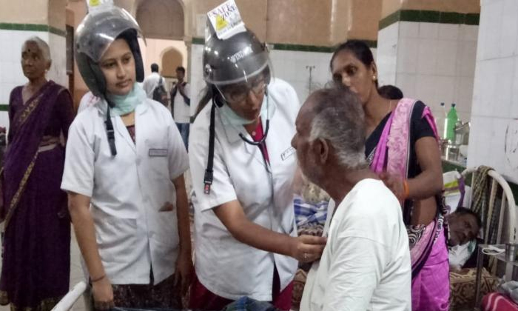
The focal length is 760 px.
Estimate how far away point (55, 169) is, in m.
3.325
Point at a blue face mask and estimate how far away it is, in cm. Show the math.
Position in the image: (239, 118)
Edges: (223, 118), (267, 108)
Apparent span = sqrt((267 - 223)**2 + (118 - 108)**2) = 45 px
Real span ~ 13.8 cm
Distance = focal length * real span / apparent span = 760 * 13.8 / 45 = 233.1 cm
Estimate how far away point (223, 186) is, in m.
2.248
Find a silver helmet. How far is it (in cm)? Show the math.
Position in the image: (101, 41)
Edges: (88, 87), (120, 8)
Apparent span = sqrt((120 - 88)**2 + (87 - 8)**2) = 85 px
Real span ~ 27.0 cm
Distance = focal length * real span / apparent span = 760 * 27.0 / 85 = 241.4 cm
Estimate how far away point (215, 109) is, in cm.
228.9
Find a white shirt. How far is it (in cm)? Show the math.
Position in the image: (251, 193)
Edges: (233, 298), (273, 79)
Apparent span = sqrt((273 - 233)**2 + (298 - 79)**2) = 223 px
Real span ~ 69.1 cm
Distance = focal length * real span / apparent span = 760 * 69.1 / 223 = 235.5 cm
